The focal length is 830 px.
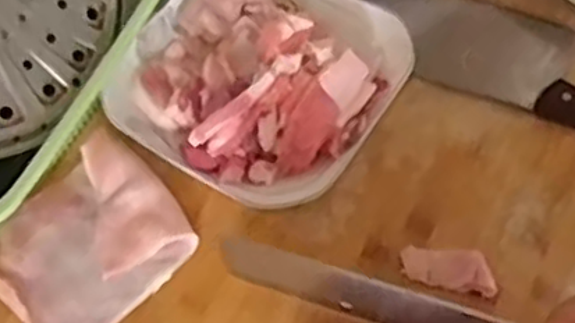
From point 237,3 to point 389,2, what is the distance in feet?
0.40

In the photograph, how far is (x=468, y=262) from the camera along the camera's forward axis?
54.6 cm

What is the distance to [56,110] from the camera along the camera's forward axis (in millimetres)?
597

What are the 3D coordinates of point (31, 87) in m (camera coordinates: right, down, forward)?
(-0.179, -0.052, 0.590)

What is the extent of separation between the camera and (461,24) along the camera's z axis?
2.118ft

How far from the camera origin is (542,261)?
551 millimetres

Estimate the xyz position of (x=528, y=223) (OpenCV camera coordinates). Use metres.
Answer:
(0.165, 0.043, 0.563)

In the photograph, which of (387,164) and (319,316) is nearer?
(319,316)

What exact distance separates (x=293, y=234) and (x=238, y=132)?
0.08m

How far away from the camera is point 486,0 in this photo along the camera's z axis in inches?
25.44

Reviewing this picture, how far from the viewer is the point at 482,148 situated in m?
0.59

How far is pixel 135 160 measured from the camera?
1.898 feet

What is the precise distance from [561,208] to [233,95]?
0.24m

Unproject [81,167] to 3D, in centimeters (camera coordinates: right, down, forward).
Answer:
(-14.3, 0.4, 58.3)

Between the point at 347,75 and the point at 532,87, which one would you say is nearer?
the point at 347,75

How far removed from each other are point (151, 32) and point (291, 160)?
152 millimetres

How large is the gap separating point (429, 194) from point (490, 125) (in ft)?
0.22

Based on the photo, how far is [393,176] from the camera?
58.8 centimetres

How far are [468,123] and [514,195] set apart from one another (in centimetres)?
6.1

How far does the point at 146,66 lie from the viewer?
60.3 centimetres
